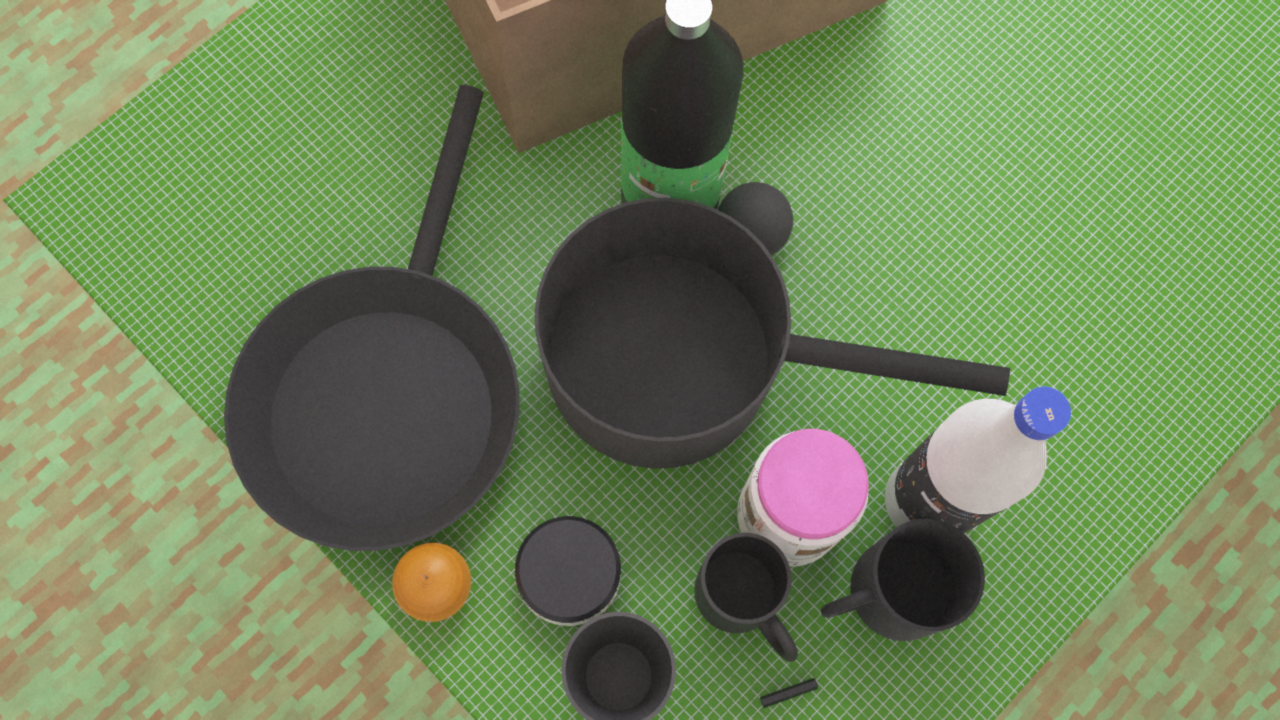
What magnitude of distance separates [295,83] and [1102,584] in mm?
834

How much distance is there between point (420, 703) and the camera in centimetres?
183.4

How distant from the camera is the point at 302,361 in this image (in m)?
1.083

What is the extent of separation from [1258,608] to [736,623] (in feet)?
4.216

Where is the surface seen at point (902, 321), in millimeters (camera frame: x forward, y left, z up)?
(1107, -230, 34)

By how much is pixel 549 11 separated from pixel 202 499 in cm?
122.3

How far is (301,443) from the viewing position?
3.486 ft

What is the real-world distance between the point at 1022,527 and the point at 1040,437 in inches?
11.88

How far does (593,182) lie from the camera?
3.741 feet

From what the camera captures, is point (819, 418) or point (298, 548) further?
point (298, 548)

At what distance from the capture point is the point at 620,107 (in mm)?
1154

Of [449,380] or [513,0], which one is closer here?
[449,380]

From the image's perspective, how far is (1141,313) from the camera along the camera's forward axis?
1.113 metres

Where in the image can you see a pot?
[686, 334]

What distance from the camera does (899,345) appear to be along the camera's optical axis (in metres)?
1.101

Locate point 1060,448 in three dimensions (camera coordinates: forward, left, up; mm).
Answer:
(1077, -358, -75)

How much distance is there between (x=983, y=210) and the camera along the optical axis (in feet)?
3.737
